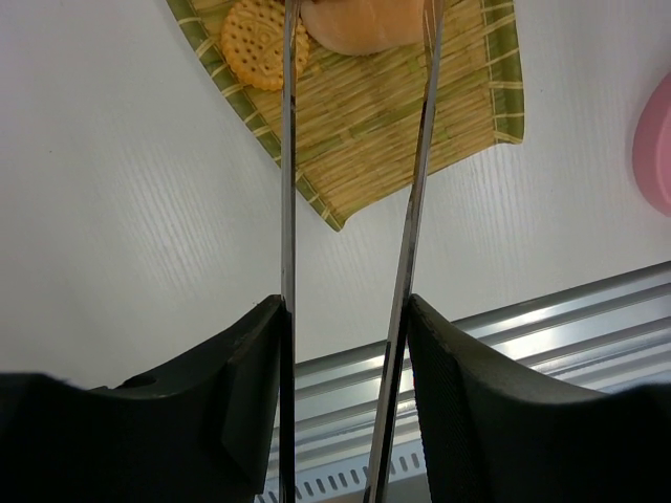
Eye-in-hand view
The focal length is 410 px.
Question: how far forward along the tool axis is the yellow woven tray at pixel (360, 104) relative to the finger tips
a) 48.5 cm b) 14.2 cm c) 26.2 cm d) 7.7 cm
Answer: b

